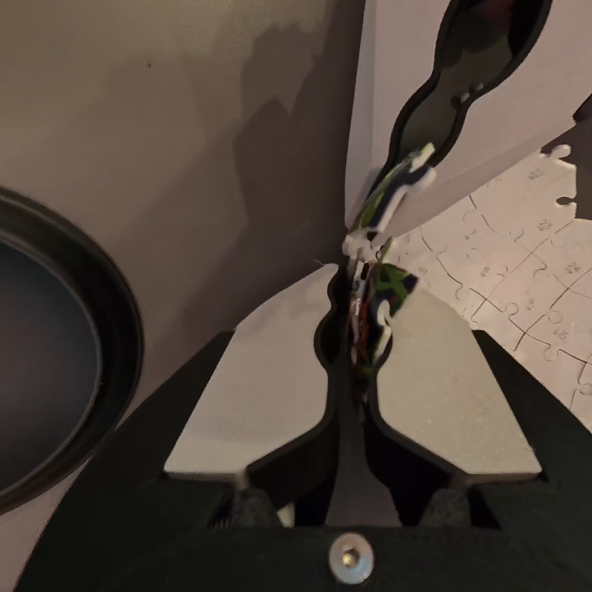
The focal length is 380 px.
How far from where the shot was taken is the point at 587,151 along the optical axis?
22.1cm

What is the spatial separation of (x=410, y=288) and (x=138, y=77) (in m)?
0.10

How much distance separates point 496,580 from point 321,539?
23 mm

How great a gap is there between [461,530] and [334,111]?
0.14 m

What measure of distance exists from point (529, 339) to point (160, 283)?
0.15 m

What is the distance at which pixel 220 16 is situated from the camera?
0.12m

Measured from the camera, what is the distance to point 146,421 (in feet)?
0.25

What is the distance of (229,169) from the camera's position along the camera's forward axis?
0.432 ft

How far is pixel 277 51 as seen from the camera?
0.435 ft

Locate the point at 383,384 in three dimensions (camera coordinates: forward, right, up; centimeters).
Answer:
(7.7, 1.9, -1.9)

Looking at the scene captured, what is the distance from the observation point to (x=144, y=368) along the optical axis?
5.09 inches

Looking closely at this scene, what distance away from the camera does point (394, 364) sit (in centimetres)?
8.2

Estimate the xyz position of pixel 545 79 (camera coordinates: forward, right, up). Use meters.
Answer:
(0.082, 0.060, 0.052)

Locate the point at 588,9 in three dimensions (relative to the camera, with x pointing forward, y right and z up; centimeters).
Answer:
(7.5, 6.5, 6.4)

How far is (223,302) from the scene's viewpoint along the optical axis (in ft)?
0.45

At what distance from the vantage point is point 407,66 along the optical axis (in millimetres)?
93
